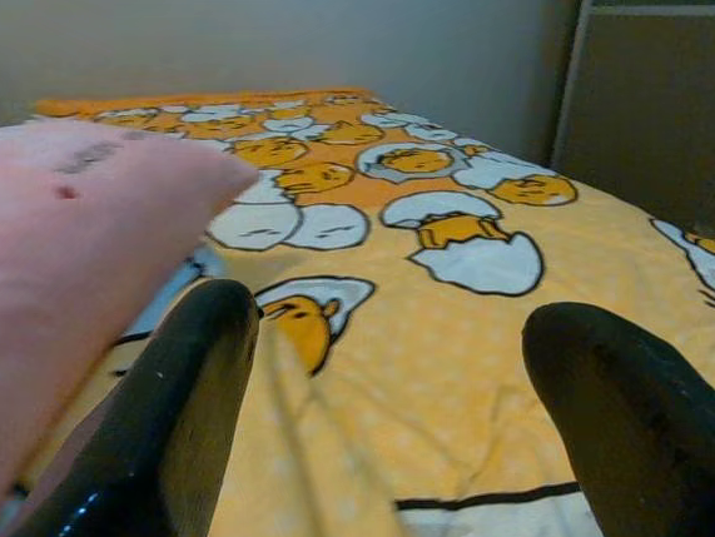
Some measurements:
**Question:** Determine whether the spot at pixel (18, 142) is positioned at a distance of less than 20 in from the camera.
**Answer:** yes

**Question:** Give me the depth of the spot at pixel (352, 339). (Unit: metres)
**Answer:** Looks like 0.388 m.

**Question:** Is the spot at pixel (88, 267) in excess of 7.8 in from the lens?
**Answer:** yes

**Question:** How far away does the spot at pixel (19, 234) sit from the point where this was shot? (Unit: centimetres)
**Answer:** Approximately 25.0 cm.

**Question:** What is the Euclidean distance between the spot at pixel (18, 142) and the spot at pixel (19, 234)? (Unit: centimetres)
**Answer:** About 10.1 cm.

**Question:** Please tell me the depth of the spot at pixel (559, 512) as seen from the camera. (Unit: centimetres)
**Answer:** The spot at pixel (559, 512) sits about 27.1 cm away.

